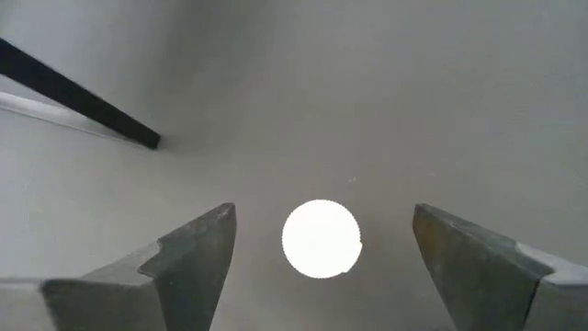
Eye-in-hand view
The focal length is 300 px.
**Question:** How wide does the hand have to open to take the round white cap in centimeters? A rough figure will do.
**Answer:** Approx. 3cm

